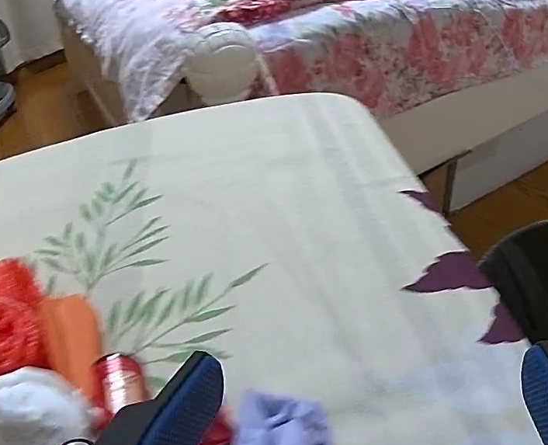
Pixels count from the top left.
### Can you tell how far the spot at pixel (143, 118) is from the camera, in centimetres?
61.7

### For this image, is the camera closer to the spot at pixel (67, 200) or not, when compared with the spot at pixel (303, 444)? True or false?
false

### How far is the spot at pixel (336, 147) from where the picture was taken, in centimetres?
32.4

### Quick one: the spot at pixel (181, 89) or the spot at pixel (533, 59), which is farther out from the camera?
spot at pixel (533, 59)

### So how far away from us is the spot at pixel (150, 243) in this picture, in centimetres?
26.4

